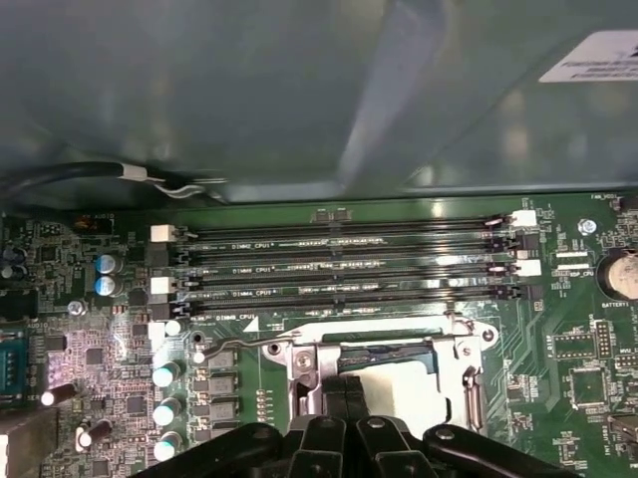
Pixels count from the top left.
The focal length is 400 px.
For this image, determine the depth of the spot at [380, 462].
Roughly 0.088 meters.
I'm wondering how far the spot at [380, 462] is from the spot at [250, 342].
Best guess: 0.090 meters.
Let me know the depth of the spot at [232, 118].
About 0.096 meters from the camera.
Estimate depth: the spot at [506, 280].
It's 0.169 meters away.
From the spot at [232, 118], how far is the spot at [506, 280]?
I get 0.134 meters.
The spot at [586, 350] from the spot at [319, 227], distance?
I get 0.133 meters.
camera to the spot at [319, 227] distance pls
0.173 meters.
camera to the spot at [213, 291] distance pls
Looks like 0.168 meters.
